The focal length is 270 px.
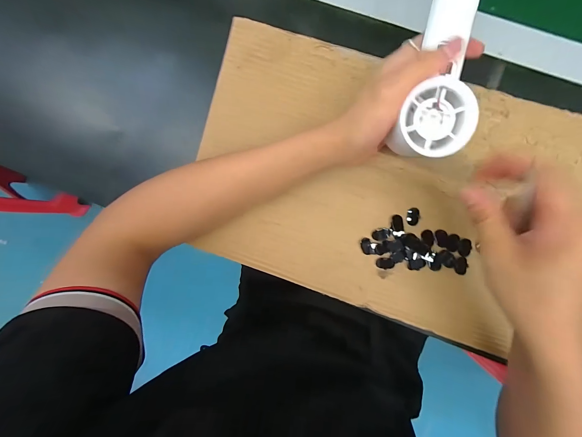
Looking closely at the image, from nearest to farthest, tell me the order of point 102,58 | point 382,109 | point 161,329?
point 382,109
point 161,329
point 102,58

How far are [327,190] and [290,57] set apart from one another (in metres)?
0.152

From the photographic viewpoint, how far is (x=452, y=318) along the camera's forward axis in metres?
0.308

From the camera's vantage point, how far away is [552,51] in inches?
10.83

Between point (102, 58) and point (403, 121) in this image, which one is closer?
point (403, 121)

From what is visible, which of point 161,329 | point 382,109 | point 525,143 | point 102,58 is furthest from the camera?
point 102,58

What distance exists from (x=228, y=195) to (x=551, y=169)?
34.4cm

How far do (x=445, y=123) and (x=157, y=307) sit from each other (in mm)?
369

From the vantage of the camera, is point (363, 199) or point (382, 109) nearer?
point (382, 109)

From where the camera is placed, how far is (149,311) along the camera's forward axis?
1.077 ft

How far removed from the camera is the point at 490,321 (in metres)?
0.306

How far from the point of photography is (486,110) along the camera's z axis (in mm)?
282

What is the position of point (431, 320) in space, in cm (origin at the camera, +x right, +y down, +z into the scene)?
(16.2, 11.7, 30.9)

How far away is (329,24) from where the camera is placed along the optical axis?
289 mm

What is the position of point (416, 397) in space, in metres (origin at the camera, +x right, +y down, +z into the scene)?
(0.196, 0.280, 0.421)

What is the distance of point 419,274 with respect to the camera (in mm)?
304

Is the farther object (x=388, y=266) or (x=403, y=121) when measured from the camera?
(x=388, y=266)

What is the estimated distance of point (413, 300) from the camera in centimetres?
30.8

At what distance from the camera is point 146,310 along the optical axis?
1.066 feet

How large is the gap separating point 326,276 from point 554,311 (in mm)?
189

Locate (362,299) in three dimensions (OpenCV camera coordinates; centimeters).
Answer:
(8.3, 9.4, 31.3)

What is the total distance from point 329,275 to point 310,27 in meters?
0.275

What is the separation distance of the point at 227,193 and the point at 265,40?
175mm
